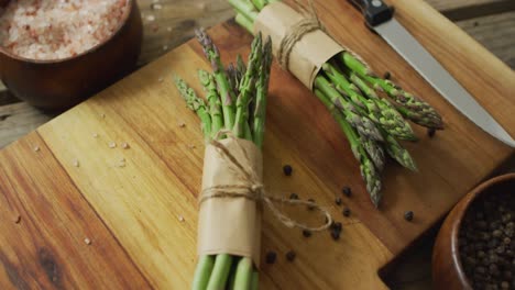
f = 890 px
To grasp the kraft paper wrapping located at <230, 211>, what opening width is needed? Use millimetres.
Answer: 36
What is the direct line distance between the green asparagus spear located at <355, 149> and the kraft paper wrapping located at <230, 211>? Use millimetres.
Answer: 99
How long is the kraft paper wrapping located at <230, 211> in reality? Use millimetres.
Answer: 69
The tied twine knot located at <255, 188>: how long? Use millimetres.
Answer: 87
